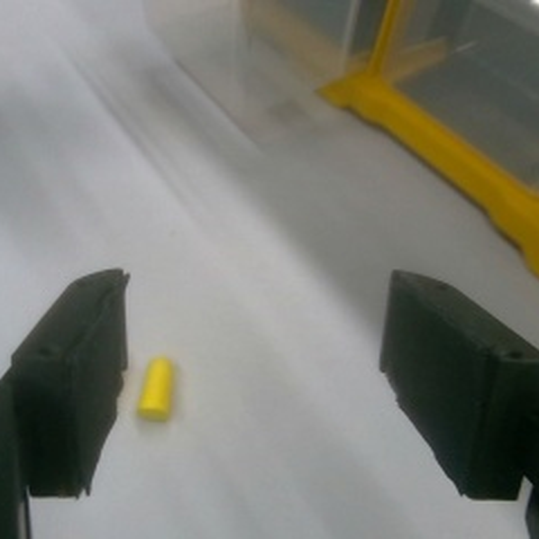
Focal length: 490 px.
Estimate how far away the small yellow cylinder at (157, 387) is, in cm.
18.5
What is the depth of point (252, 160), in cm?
27.5
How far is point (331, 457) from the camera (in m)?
0.184
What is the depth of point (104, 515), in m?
0.171
